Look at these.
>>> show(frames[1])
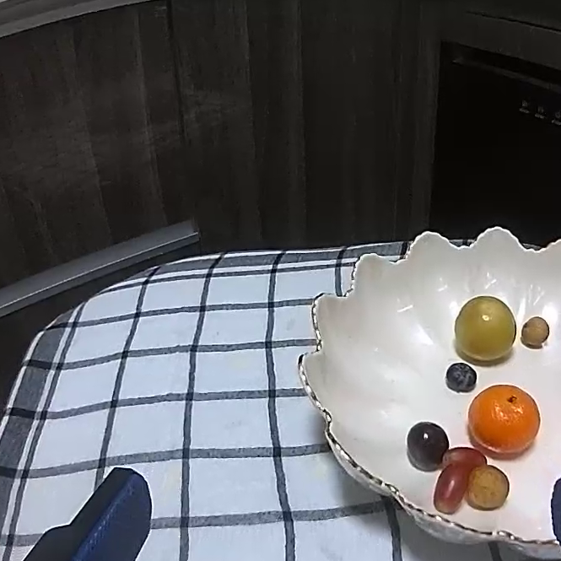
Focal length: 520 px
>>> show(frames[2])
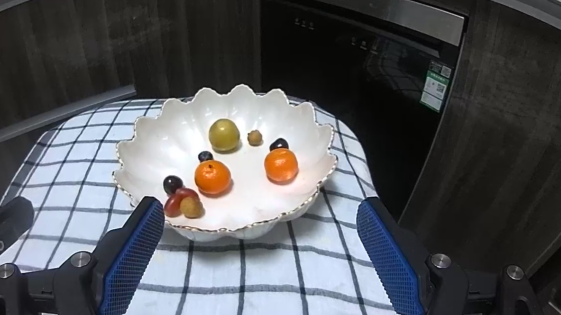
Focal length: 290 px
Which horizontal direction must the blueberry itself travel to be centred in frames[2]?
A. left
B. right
B. right
